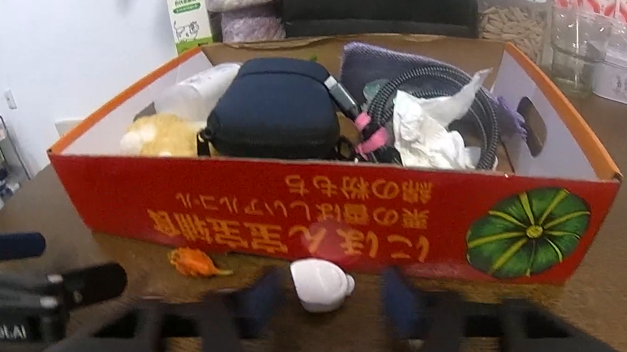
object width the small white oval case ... 1.1 in
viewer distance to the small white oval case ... 6.1 in
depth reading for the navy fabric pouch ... 7.0 in
